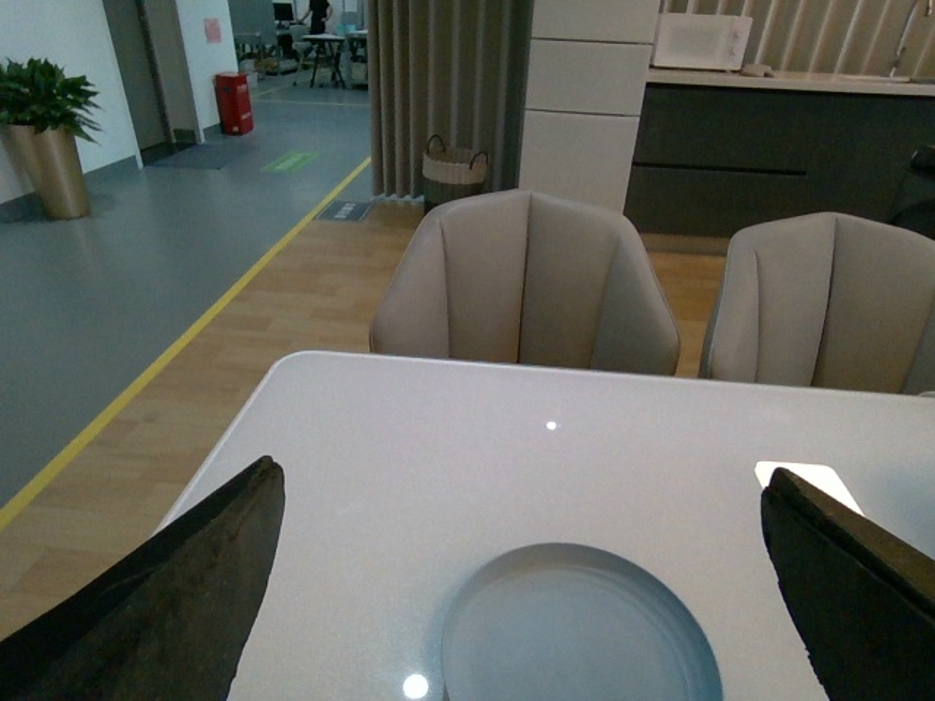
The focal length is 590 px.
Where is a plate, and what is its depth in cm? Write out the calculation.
Position in the image: (557, 621)
Opposite edges: (446, 622), (696, 622)
Size in pixels = 696 - 446 = 250 px
True size ≈ 19.6 cm
Depth = focal length × true size / size in pixels = 590 × 19.6 / 250 = 46.3 cm
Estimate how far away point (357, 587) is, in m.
0.500
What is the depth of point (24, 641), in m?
0.060
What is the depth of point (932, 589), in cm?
7.0
